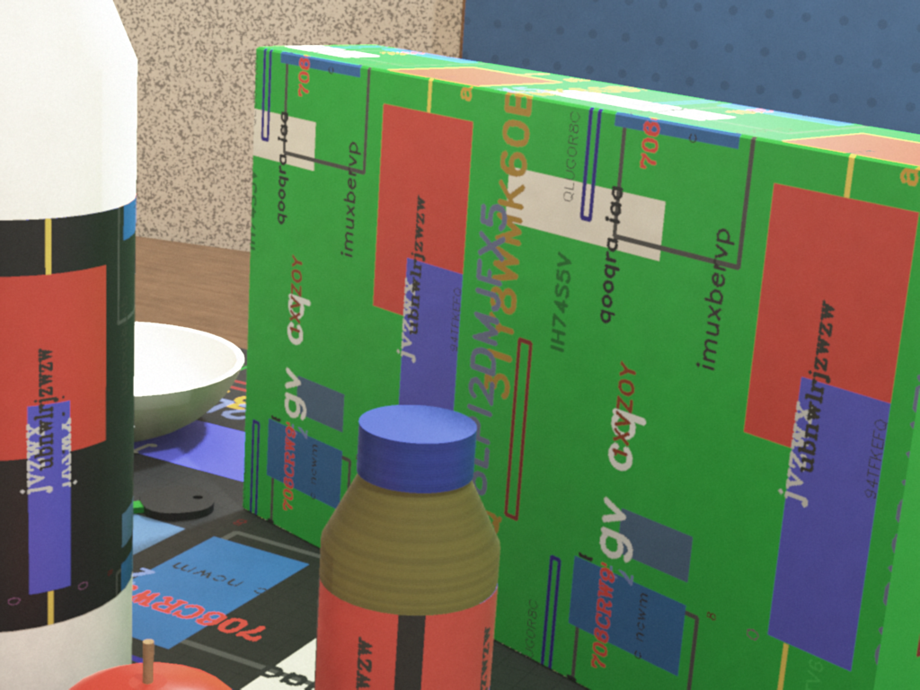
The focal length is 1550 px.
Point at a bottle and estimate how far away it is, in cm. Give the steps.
Position in the image: (409, 561)
Endpoints: (321, 545), (498, 553)
Size in pixels = √((498 − 321)² + (553 − 545)²) = 177 px
Physical size ≈ 4.5 cm
Depth = focal length × physical size / size in pixels = 1550 × 4.5 / 177 = 39.4 cm
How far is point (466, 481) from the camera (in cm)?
39.0
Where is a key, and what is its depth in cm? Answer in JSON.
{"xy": [174, 503], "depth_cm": 59.5}
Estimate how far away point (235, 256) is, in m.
4.028
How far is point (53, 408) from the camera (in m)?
0.397
